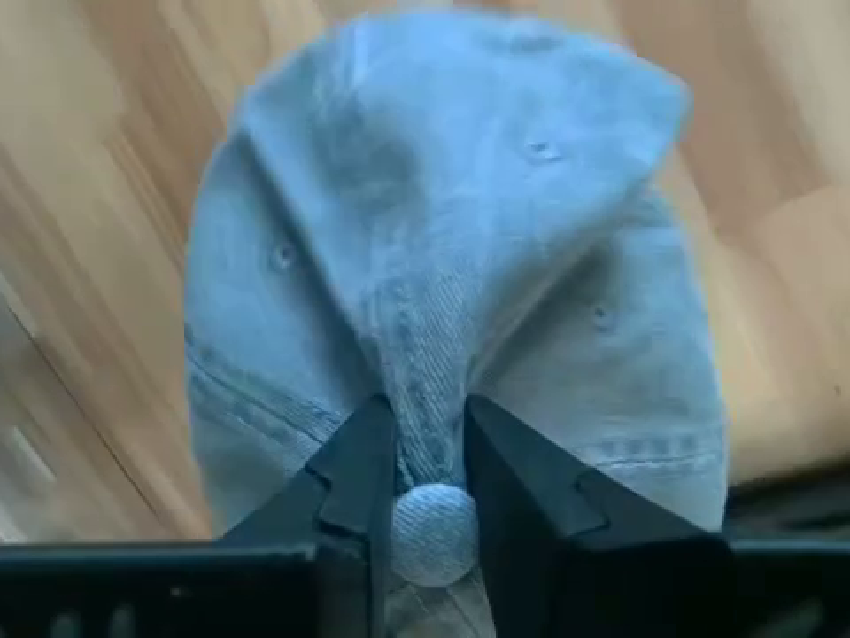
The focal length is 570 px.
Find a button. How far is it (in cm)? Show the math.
Location: (432, 514)
Opposite edges: (434, 484), (434, 585)
Span in pixels = 585 − 484 = 101 px
True span ≈ 1.6 cm
Depth = focal length × true span / span in pixels = 570 × 1.6 / 101 = 9.0 cm
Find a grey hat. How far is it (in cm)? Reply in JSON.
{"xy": [436, 254], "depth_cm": 10.3}
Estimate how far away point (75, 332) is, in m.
0.306
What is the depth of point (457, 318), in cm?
9.8
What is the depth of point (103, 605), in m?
0.035
